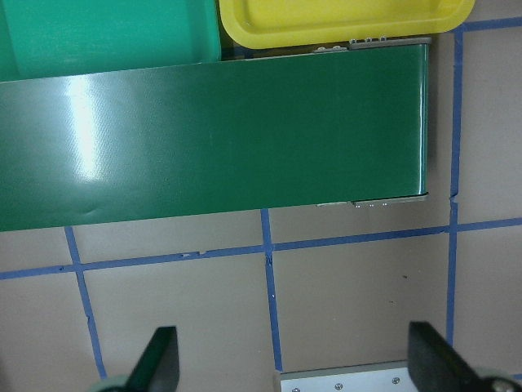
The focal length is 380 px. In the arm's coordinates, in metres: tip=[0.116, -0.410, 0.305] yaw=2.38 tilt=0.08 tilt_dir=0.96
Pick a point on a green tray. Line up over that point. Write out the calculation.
Green tray: at (50, 37)
Going straight down, the gripper lands at: (271, 206)
Gap right in the image ≈ -0.238 m
Gap up in the image ≈ 0.186 m
Image right, in the arm's axes = (cos(yaw), sin(yaw)) = (cos(2.38), sin(2.38)) = (-0.724, 0.690)
Image up, in the arm's axes = (-sin(yaw), cos(yaw)) = (-0.690, -0.724)
Move = gap right × image right + gap up × image up = -0.238 × (-0.724, 0.690) + 0.186 × (-0.690, -0.724) = (0.044, -0.299) m
New position = tip + move = (0.116, -0.410) + (0.044, -0.299) = (0.160, -0.709) m
Distance to move = √(0.044² + (-0.299)²) = 0.302 m
Lined up before the move (within 0.02 m)? 0.302 ≥ 0.02, so no
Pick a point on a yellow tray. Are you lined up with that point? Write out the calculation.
Yellow tray: at (258, 24)
Going straight down, the gripper lands at: (271, 206)
Gap right in the image ≈ -0.009 m
Gap up in the image ≈ 0.193 m
Image right, in the arm's axes = (cos(yaw), sin(yaw)) = (cos(2.38), sin(2.38)) = (-0.724, 0.690)
Image up, in the arm's axes = (-sin(yaw), cos(yaw)) = (-0.690, -0.724)
Move = gap right × image right + gap up × image up = -0.009 × (-0.724, 0.690) + 0.193 × (-0.690, -0.724) = (-0.127, -0.146) m
New position = tip + move = (0.116, -0.410) + (-0.127, -0.146) = (-0.011, -0.556) m
Distance to move = √((-0.127)² + (-0.146)²) = 0.194 m
Lined up (within 0.02 m)? 0.194 ≥ 0.02, so no
